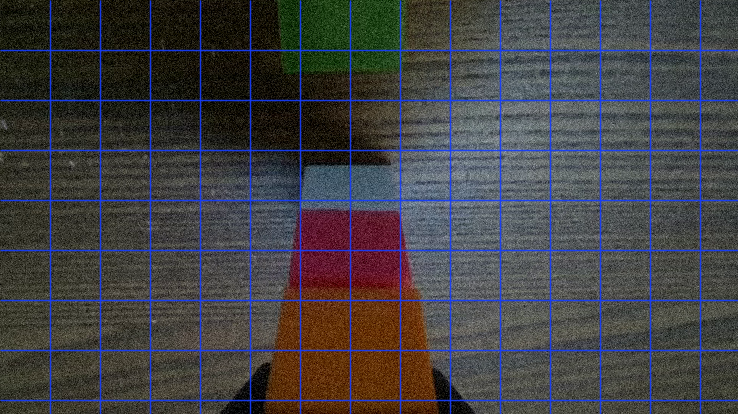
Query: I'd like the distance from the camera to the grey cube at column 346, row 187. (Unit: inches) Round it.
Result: 5 inches
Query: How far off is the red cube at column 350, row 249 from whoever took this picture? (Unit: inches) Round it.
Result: 4 inches
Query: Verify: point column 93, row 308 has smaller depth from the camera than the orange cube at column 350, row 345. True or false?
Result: false
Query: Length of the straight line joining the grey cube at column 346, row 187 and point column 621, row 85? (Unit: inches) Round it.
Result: 3 inches
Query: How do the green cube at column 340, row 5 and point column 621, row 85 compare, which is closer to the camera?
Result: the green cube at column 340, row 5
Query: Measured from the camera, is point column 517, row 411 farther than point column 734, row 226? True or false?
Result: true
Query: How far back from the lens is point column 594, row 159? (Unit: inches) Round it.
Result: 6 inches
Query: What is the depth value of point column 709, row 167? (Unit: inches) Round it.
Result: 6 inches
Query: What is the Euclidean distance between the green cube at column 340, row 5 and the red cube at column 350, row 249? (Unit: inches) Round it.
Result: 2 inches
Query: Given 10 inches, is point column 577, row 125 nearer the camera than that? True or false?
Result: true
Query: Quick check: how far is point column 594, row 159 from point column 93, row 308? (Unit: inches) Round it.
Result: 7 inches
